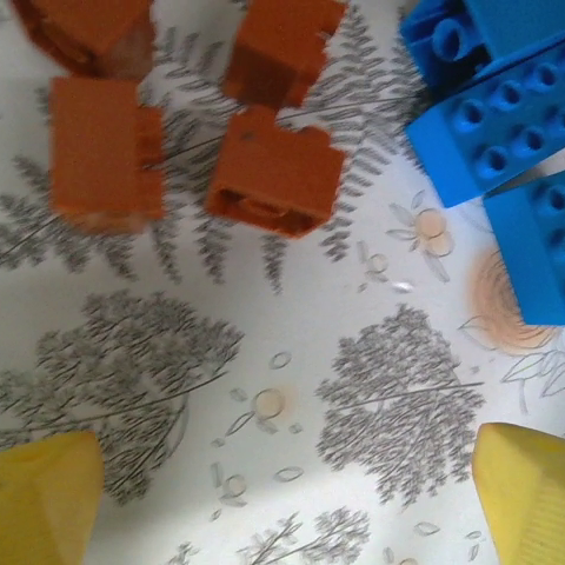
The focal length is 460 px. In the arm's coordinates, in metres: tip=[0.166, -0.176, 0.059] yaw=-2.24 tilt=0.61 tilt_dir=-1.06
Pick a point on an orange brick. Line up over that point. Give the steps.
Orange brick: at (98, 38)
Where the gripper would land: (246, 413)
Error right in the image ≈ -0.040 m
Error up in the image ≈ 0.093 m
Image right, in the arm's axes = (cos(yaw), sin(yaw)) = (cos(-2.24), sin(-2.24)) = (-0.620, -0.784)
Image up, in the arm's axes = (-sin(yaw), cos(yaw)) = (0.784, -0.620)
Move = error right × image right + error up × image up = -0.040 × (-0.620, -0.784) + 0.093 × (0.784, -0.620) = (0.098, -0.026) m
Goal = tip + move = (0.166, -0.176) + (0.098, -0.026) = (0.264, -0.202) m
Distance to move = √(0.098² + (-0.026)²) = 0.101 m
Lined up before the move (within 0.02 m)? 0.101 ≥ 0.02, so no
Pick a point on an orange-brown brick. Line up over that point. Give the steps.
Orange-brown brick: at (276, 183)
Where the gripper would land: (246, 413)
Error right in the image ≈ 0.001 m
Error up in the image ≈ 0.061 m
Image right, in the arm's axes = (cos(yaw), sin(yaw)) = (cos(-2.24), sin(-2.24)) = (-0.620, -0.784)
Image up, in the arm's axes = (-sin(yaw), cos(yaw)) = (0.784, -0.620)
Move = error right × image right + error up × image up = 0.001 × (-0.620, -0.784) + 0.061 × (0.784, -0.620) = (0.047, -0.039) m
Goal = tip + move = (0.166, -0.176) + (0.047, -0.039) = (0.213, -0.215) m
Distance to move = √(0.047² + (-0.039)²) = 0.061 m
Lined up before the move (within 0.02 m)? 0.061 ≥ 0.02, so no
